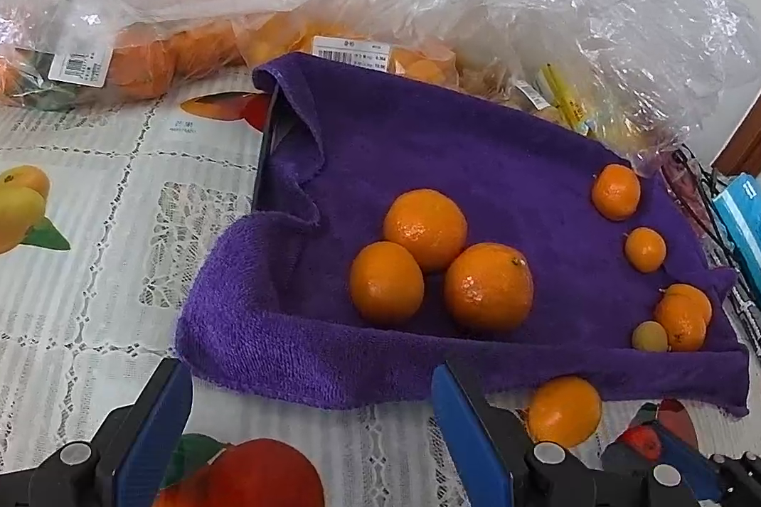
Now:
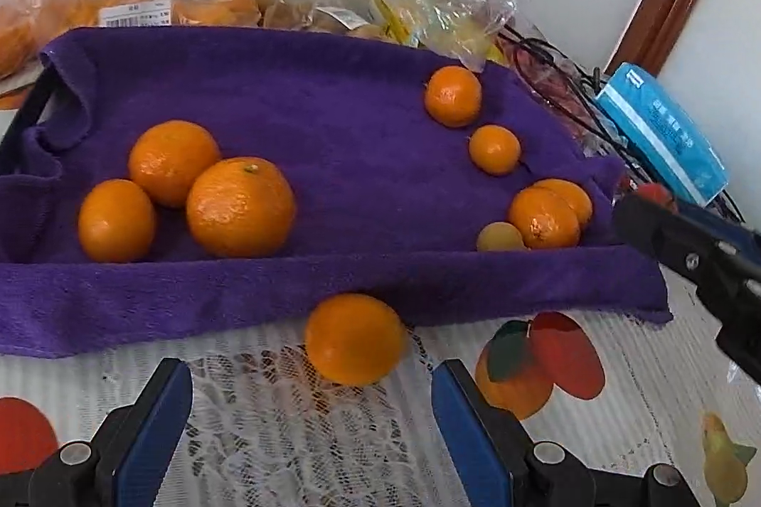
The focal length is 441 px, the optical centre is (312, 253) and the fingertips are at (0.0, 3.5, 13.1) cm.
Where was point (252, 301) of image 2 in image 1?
[510, 377]
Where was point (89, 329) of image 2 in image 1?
[377, 388]
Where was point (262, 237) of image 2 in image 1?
[511, 320]
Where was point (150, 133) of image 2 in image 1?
[410, 198]
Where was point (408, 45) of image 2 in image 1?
[580, 133]
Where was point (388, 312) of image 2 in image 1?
[594, 394]
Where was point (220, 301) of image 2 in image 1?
[489, 376]
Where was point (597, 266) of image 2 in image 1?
[710, 367]
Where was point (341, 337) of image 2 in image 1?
[568, 411]
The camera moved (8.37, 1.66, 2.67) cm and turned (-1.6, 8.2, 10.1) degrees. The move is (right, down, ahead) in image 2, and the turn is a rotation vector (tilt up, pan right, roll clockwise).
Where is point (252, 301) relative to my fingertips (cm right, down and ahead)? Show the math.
Match in image 1: (510, 377)
Lens distortion: too large to triangulate
Depth by eye ≈ 14.6 cm
Right of the camera = (x − centre x) × depth ÷ focal length = (252 − 312) × 14.6 ÷ 441 = -2.0 cm
Down from the camera = (y − centre y) × depth ÷ focal length = (301 − 253) × 14.6 ÷ 441 = 1.6 cm
Offset = (right, down, depth) − fingertips = (-2.0, 1.6, 14.6) − (0.0, 3.5, 13.1) = (-2.0, -1.9, 1.5) cm
Between the fingers? no
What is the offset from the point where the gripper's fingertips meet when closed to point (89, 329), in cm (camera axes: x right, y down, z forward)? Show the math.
Match in image 1: (377, 388)
Lens distortion: too large to triangulate
Depth by eye ≈ 13.1 cm
Right of the camera ≈ -7.4 cm
Down from the camera ≈ 2.5 cm
Offset = (right, down, depth) − fingertips = (-7.4, 2.5, 13.1) − (0.0, 3.5, 13.1) = (-7.4, -1.0, 0.0) cm
Between the fingers? no
